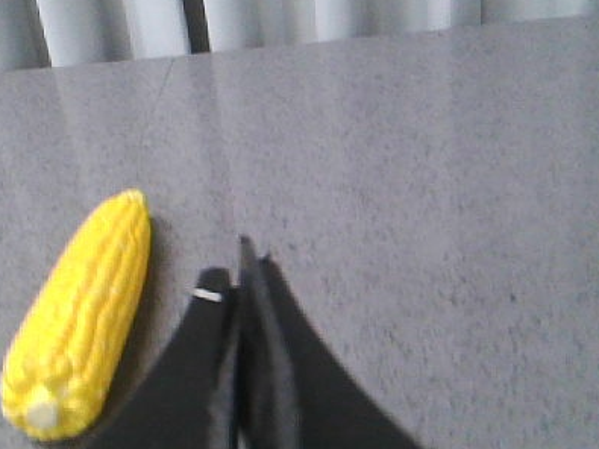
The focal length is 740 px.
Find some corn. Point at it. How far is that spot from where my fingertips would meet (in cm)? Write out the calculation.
Where the fingertips would meet: pixel (247, 322), depth: about 11.7 cm
Corn: pixel (81, 311), depth: about 34.5 cm
Forward = object depth - fingertip depth = 34.5 - 11.7 = 22.8 cm
Right of the fingertips: about -7.1 cm
Down from the fingertips: about 5.8 cm
Distance = sqrt(forward^2 + right^2 + down^2) = sqrt(22.8^2 + (-7.1)^2 + 5.8^2) = 24.6 cm
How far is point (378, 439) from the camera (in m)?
0.07
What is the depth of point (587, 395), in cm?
32.5
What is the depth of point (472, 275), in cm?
40.7
